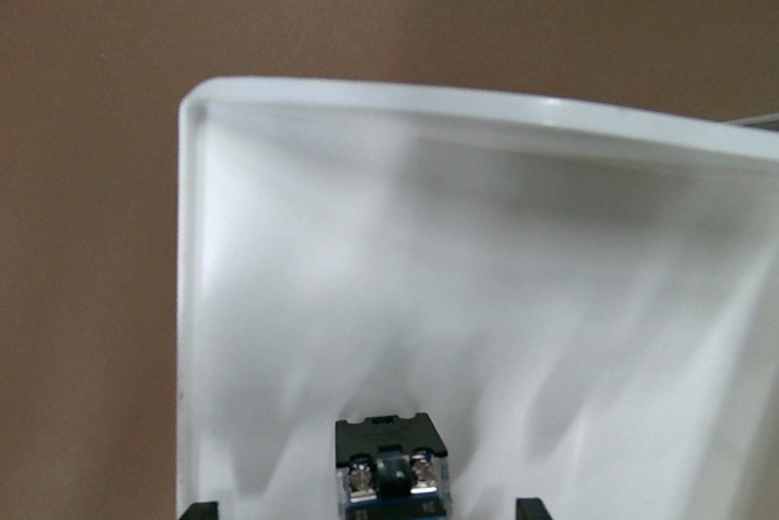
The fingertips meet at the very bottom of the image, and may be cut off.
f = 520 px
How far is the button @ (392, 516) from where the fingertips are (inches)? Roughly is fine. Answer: 1
